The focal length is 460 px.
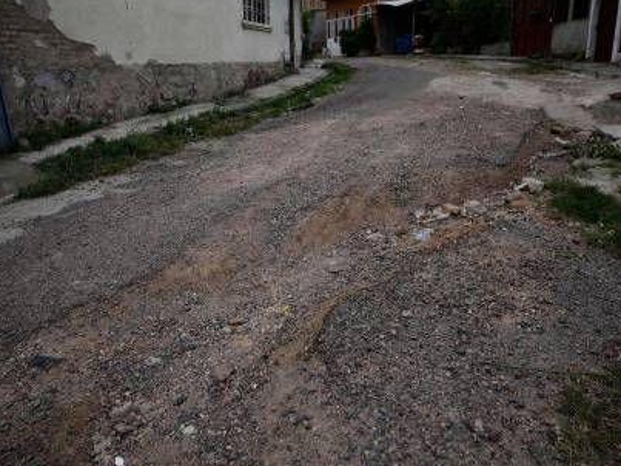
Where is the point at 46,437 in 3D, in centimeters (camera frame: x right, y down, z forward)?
(-106, 82, 185)

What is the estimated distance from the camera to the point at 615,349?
2223 millimetres

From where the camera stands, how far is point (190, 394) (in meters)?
2.07

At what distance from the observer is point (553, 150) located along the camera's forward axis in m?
5.27

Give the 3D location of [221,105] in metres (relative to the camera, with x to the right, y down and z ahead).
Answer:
(-1.76, -2.51, 8.82)

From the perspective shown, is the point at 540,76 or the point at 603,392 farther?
the point at 540,76

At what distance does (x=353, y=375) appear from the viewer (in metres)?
2.10

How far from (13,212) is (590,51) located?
16181 mm

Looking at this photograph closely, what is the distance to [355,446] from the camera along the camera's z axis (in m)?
1.77

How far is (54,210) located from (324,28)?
30304 millimetres

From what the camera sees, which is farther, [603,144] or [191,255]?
[603,144]

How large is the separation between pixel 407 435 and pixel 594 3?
54.0 feet

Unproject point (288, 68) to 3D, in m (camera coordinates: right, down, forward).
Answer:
(-0.62, -4.67, 12.78)

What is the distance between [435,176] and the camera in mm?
4411

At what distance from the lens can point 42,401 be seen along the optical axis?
6.63 feet

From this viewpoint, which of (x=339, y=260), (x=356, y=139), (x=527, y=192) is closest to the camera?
(x=339, y=260)

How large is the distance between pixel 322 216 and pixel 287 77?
9297 millimetres

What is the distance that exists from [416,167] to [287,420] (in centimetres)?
329

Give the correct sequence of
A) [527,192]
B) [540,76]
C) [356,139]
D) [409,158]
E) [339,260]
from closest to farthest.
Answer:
[339,260], [527,192], [409,158], [356,139], [540,76]

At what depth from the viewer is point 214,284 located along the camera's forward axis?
9.69ft

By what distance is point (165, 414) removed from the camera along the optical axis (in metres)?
1.97

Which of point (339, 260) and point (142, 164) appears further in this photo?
point (142, 164)

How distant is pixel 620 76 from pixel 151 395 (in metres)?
11.8
